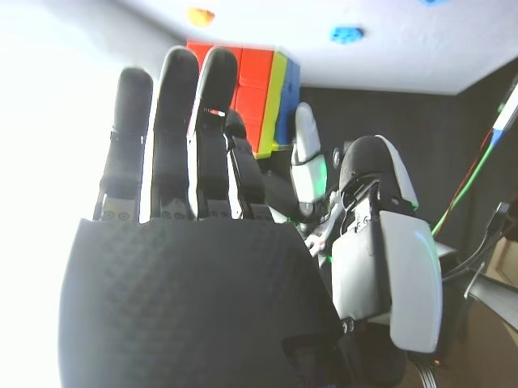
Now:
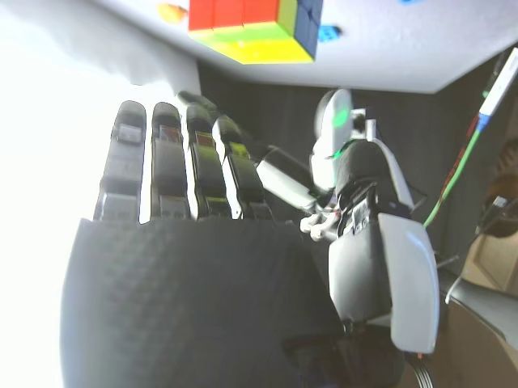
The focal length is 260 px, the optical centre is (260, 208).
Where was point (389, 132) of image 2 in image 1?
[409, 134]
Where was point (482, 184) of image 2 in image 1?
[506, 188]
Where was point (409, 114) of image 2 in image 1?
[430, 115]
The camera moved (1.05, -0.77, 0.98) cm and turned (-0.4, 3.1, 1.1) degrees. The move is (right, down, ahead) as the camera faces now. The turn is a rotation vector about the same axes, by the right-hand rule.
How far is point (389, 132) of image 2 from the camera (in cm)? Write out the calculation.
Match in image 1: (409, 134)
Lens distortion: small
Without the rotation = (409, 134) rotated by (0.4, -3.1, -1.1) degrees = (390, 132)
Parallax in x = 390 − 389 = 1 px, too small to triangulate
Estimated depth ≈ 90.5 cm
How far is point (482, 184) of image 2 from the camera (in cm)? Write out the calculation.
Match in image 1: (506, 188)
Lens distortion: too large to triangulate
Estimated depth ≈ 97.1 cm
